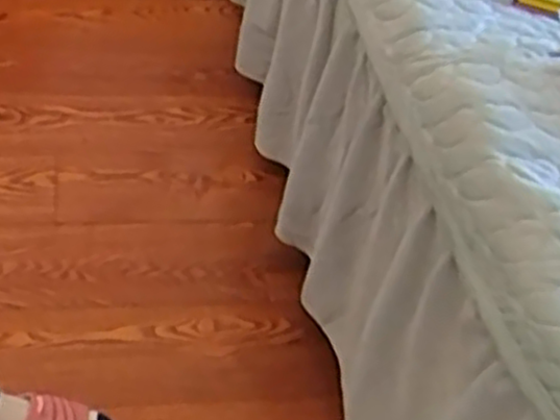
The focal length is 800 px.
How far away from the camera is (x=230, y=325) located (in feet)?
3.422

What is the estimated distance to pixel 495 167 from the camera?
0.647 meters

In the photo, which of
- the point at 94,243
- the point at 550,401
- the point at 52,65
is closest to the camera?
the point at 550,401

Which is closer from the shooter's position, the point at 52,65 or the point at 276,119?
the point at 276,119

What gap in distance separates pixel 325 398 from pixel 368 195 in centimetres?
28.3

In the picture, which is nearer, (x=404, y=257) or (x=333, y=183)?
(x=404, y=257)

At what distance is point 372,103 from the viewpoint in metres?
0.809

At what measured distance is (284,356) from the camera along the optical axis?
1020mm

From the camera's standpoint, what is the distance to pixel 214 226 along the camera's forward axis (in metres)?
1.160

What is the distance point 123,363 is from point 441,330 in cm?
44.6

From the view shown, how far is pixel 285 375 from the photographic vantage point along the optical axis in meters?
1.003

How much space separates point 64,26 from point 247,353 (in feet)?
2.556

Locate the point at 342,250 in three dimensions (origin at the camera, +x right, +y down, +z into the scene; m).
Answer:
(0.069, 0.046, 0.925)

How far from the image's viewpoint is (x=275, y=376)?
1001 mm

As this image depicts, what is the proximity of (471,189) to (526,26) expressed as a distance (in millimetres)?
267

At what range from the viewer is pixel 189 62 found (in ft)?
4.757

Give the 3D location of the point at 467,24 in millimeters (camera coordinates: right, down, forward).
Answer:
(180, -181, 800)

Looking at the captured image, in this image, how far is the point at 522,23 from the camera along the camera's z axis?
832 mm

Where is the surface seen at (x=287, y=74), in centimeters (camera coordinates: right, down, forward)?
(0.7, -18.3, 108.4)

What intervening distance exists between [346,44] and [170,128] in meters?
0.470

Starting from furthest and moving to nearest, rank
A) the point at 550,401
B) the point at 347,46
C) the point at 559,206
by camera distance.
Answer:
the point at 347,46
the point at 559,206
the point at 550,401

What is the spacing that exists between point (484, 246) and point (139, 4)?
109.1 cm

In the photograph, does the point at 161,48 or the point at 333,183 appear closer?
the point at 333,183
